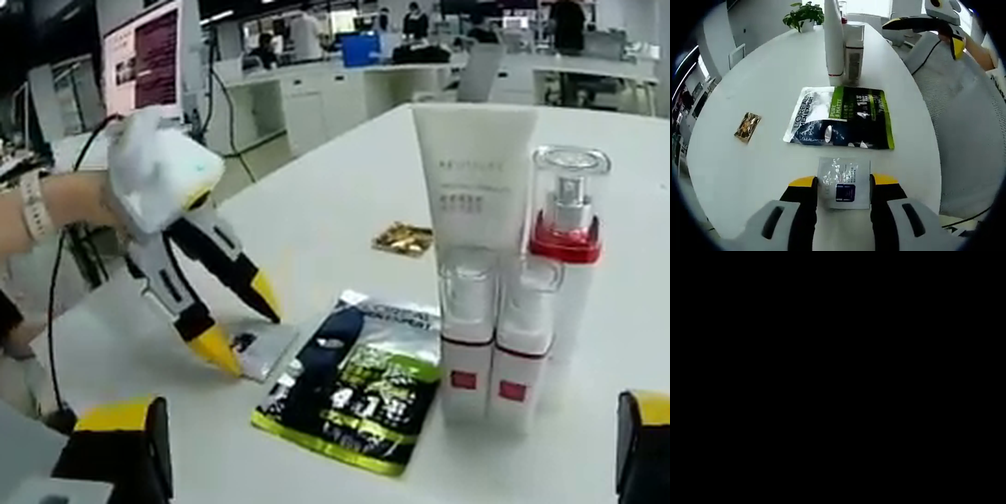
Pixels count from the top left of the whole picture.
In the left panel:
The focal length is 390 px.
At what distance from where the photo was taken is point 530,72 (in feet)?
6.365

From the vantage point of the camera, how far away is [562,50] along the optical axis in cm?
272.1

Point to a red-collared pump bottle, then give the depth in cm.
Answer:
(566, 228), 16.2 cm

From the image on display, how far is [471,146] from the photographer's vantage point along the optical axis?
0.558 feet

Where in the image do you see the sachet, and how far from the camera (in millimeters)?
(259,347), 327 millimeters

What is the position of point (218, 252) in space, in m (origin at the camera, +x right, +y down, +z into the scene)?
(-0.098, 0.001, 0.317)

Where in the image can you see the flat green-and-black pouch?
(353, 384)

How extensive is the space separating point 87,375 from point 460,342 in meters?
0.351

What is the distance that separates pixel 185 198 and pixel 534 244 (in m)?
0.209

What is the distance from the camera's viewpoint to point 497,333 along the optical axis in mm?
175

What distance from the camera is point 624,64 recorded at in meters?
2.256

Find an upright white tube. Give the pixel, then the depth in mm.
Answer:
(471, 183), 177 mm

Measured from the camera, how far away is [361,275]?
0.392 m

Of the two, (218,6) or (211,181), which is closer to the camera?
(211,181)

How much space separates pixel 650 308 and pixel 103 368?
0.512 metres

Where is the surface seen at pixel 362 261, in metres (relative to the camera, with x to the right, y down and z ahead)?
(0.029, 0.010, 0.415)

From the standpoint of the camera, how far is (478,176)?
17.4 cm

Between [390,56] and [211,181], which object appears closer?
[211,181]

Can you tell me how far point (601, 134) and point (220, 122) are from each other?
330.5 cm

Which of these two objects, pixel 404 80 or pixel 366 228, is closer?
pixel 366 228

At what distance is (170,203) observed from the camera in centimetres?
24.0
